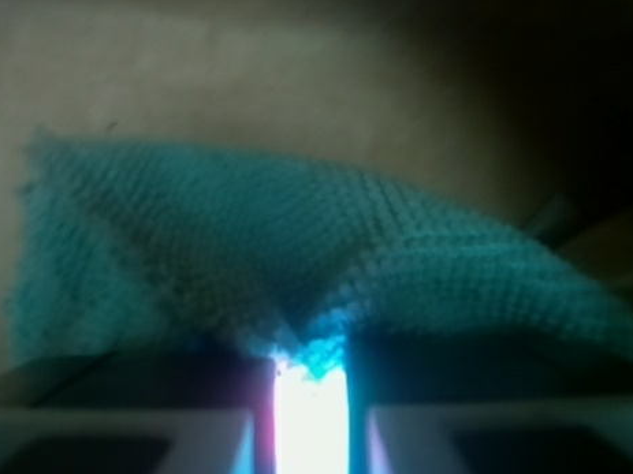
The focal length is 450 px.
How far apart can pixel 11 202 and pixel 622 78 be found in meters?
0.112

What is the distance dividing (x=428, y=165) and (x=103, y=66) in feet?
0.196

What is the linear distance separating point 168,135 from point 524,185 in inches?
2.60

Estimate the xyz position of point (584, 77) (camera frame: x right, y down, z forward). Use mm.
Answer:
(49, -29, 80)

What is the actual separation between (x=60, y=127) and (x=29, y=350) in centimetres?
4.0

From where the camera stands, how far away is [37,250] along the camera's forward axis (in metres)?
0.074

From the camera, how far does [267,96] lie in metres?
0.077

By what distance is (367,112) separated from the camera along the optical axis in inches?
3.16

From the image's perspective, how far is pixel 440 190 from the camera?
85 millimetres

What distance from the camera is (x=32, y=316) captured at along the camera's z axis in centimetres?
7.6

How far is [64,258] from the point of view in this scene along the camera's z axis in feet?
0.243

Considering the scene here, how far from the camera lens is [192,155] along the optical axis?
0.076 metres

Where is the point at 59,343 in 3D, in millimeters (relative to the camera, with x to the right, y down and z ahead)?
(-44, 19, 75)

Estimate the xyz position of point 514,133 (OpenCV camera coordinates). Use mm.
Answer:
(37, -19, 83)

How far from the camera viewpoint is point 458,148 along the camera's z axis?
0.274 ft

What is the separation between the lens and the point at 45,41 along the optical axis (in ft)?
0.228

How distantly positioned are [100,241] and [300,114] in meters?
0.040

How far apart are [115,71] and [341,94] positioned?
0.039 metres
